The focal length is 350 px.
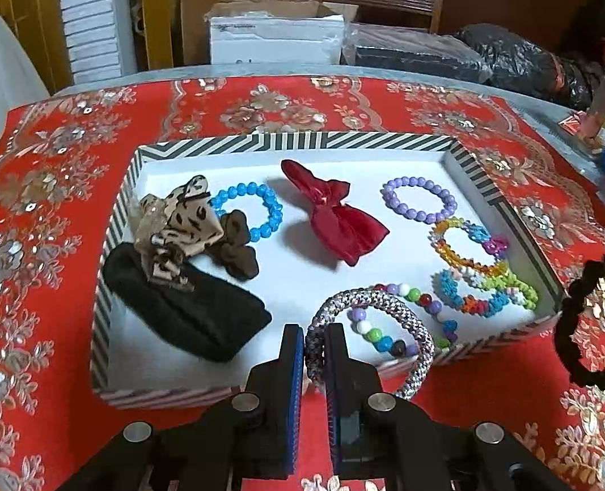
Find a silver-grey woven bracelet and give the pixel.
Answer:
(416, 325)

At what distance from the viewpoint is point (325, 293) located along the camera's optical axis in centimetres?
24.4

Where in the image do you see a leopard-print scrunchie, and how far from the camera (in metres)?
[178, 220], 0.182 metres

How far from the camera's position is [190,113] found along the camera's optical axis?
407mm

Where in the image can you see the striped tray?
(302, 144)

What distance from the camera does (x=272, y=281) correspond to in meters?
0.247

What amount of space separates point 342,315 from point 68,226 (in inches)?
10.04

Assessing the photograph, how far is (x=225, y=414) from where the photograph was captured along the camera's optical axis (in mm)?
76

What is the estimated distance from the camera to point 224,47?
572mm

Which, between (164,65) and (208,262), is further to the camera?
(164,65)

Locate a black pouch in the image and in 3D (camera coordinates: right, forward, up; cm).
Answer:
[189,304], at (-6.4, 18.8, -3.3)

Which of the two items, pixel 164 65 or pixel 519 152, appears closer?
pixel 519 152

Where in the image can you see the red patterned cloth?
(3,317)

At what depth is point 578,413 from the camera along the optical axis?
0.182 m

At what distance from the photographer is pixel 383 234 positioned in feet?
0.891

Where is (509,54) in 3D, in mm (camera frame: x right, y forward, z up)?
(515, 666, 484)

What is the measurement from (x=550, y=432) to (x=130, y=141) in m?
0.495

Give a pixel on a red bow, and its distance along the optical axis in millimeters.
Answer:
(337, 220), 245 millimeters

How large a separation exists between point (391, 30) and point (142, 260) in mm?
780

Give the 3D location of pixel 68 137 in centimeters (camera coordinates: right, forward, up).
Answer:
(-30.9, 36.9, 14.1)

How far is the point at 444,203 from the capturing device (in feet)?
1.051

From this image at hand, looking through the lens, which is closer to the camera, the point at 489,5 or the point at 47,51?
the point at 47,51

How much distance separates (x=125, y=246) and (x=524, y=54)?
967 millimetres
